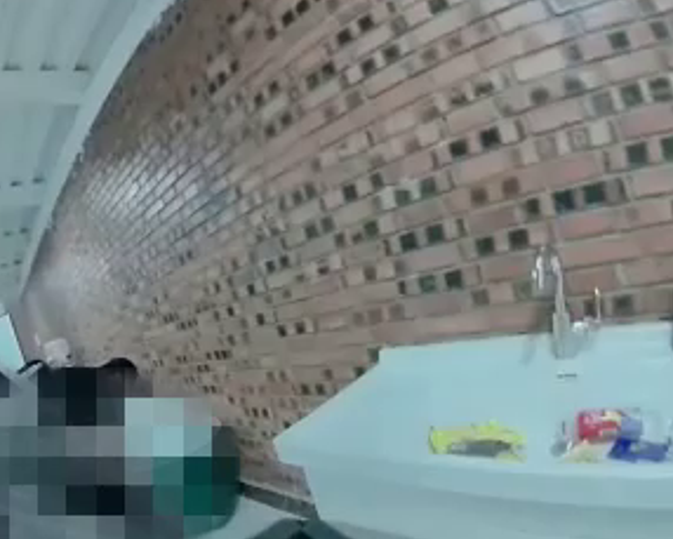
(1) quick check: point 151,361 or point 274,507 closer to cam?
Solution: point 274,507
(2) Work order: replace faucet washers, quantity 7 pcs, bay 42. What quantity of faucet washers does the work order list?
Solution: 7 pcs
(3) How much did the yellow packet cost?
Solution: Can't tell from the photo.
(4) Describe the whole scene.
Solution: A white sink with a metal faucet stands against a wall of brown and pink brick-like tiles with small dark squares. A yellow packet and a few red, blue and clear items lie on the sink. The lower left of the picture is pixelated, and a pale ceiling shows at the upper left.
(5) The sink basin at 610,434 — depth, in meters? Leave out the unit.
Solution: 0.55
(6) Identify whichever of the faucet at 554,304 and point 12,274 lies farther from the camera.
Solution: point 12,274
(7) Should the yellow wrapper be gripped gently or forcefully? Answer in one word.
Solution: Gently
